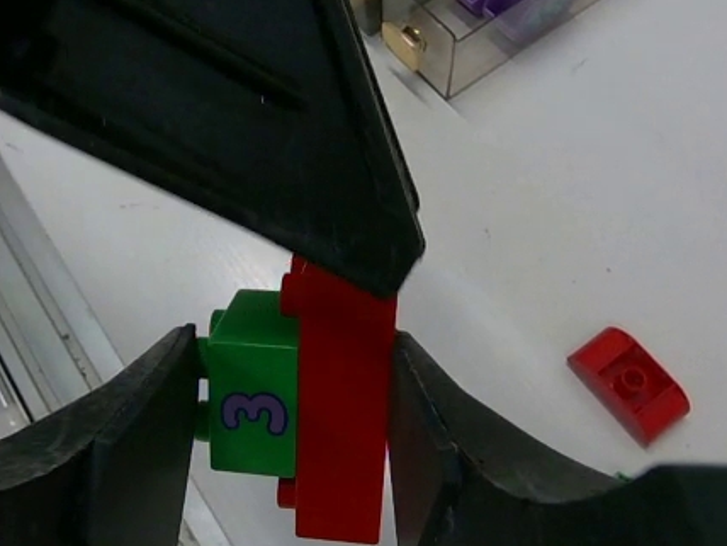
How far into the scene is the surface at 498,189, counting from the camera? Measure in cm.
45.2 cm

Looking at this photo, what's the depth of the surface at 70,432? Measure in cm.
8.6 cm

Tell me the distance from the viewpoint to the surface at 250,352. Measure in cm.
13.5 cm

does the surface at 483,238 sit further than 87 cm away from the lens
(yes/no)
No

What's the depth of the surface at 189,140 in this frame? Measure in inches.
4.3 in

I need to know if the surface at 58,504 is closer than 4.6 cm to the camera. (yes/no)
No

